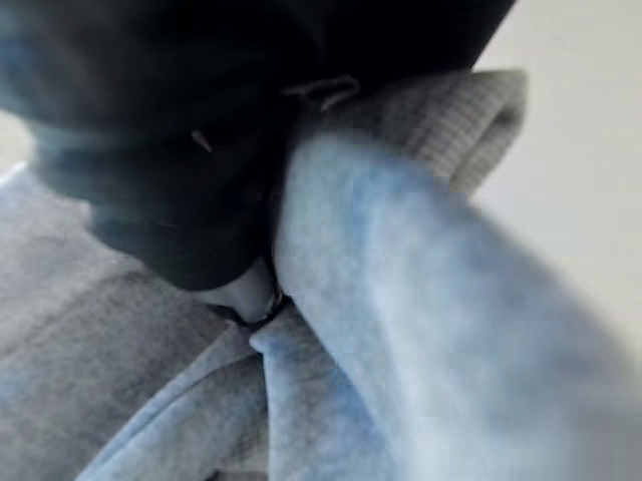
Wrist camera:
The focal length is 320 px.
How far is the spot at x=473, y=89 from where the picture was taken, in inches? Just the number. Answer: 2.8
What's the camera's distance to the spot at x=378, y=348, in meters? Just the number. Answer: 0.063
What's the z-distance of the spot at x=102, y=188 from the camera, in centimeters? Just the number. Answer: 6.4
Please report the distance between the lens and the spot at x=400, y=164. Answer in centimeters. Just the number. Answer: 6.2
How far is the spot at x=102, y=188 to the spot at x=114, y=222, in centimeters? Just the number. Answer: 1.0
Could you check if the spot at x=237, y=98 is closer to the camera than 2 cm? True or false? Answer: False.
